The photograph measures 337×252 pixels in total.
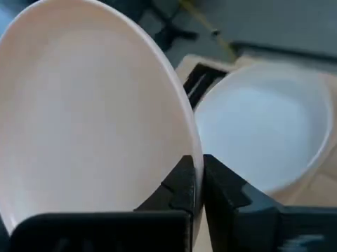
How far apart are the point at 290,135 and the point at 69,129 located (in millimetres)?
220

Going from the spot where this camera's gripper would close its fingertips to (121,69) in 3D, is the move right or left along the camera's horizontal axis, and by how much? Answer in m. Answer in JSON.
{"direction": "left", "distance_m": 0.040}

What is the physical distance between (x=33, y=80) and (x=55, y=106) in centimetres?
2.6

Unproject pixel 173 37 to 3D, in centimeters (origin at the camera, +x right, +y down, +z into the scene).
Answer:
(5.3, -101.4, 260.3)

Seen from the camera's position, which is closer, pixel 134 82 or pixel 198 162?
pixel 198 162

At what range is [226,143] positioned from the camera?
0.962 feet

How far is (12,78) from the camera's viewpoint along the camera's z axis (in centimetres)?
17.0

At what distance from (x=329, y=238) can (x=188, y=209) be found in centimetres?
3.2

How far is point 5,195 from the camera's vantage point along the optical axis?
183 mm

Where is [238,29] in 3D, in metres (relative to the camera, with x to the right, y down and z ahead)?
(0.599, -0.827, 1.934)

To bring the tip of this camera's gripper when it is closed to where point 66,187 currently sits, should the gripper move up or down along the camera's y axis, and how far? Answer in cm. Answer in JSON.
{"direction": "down", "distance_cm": 2.7}

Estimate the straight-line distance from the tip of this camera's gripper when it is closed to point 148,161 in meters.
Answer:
0.035

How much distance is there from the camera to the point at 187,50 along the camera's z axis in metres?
2.310

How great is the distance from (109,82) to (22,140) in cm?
10.0

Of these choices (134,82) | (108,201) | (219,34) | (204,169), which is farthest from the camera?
(219,34)

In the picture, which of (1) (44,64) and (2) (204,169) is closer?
(2) (204,169)

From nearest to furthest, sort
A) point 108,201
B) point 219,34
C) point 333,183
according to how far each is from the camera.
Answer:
point 108,201
point 333,183
point 219,34

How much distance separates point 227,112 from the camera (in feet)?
1.031

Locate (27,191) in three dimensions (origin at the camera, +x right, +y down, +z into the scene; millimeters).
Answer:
(-113, 52, 182)

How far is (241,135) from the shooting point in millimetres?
285

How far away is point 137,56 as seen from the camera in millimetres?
118

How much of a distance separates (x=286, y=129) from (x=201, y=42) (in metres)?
2.135

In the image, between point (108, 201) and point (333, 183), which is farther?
point (333, 183)

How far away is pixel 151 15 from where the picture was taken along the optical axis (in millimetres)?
2703

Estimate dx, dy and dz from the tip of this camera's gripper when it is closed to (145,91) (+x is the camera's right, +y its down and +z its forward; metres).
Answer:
(-0.026, -0.037, 0.013)

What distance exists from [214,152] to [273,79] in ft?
0.393

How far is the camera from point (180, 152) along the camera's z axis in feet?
0.375
